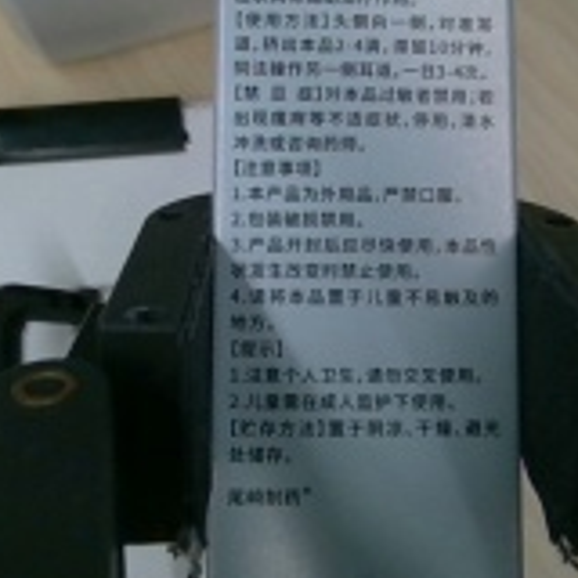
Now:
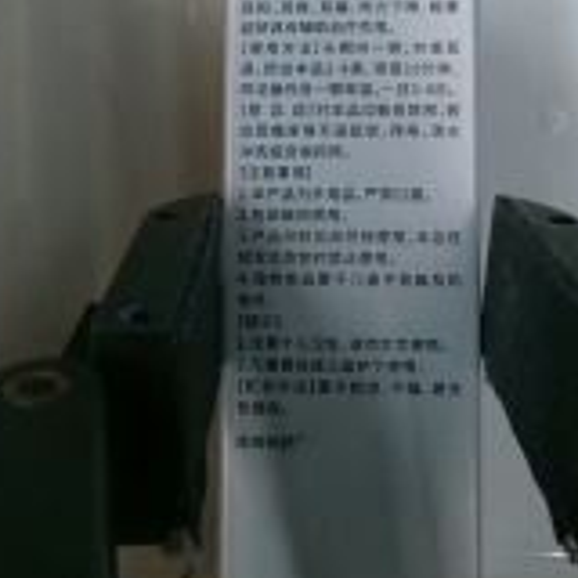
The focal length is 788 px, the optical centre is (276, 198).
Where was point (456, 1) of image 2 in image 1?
moved
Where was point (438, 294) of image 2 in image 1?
moved
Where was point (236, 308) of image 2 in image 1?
moved
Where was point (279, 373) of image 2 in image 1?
moved
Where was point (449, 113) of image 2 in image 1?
moved
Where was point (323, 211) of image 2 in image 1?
moved
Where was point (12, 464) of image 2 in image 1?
on the gripper
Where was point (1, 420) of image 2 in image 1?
on the gripper
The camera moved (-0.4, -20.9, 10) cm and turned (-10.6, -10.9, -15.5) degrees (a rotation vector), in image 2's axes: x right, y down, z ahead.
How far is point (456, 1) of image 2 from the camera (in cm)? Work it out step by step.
Match in image 1: it moved, so can't triangulate
Depth ≈ 9.3 cm
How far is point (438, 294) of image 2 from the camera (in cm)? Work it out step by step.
Match in image 1: it moved, so can't triangulate
Depth ≈ 9.0 cm
